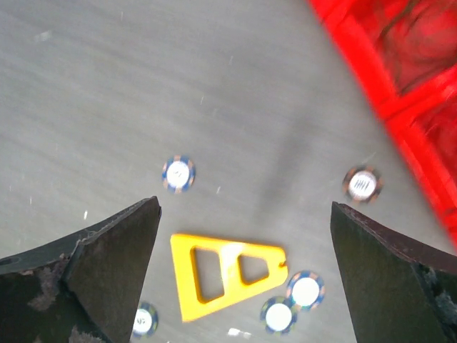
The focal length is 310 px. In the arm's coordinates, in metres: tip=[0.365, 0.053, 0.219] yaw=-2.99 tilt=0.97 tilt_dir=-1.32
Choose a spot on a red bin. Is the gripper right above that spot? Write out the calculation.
Red bin: at (402, 107)
Where the gripper would land: (272, 202)
Offset right in the image: about 0.125 m
Offset up in the image: about 0.088 m
Image right, in the arm's axes = (cos(yaw), sin(yaw)) = (cos(-2.99), sin(-2.99)) = (-0.989, -0.151)
Image up, in the arm's axes = (-sin(yaw), cos(yaw)) = (0.151, -0.989)
Move = offset right * image right + offset up * image up = 0.125 * (-0.989, -0.151) + 0.088 * (0.151, -0.989) = (-0.110, -0.106) m
Target = tip + move = (0.365, 0.053) + (-0.110, -0.106) = (0.255, -0.053) m
Length of the move = sqrt((-0.110)^2 + (-0.106)^2) = 0.153 m
Lined up (within 0.02 m)? 0.153 >= 0.02, so no
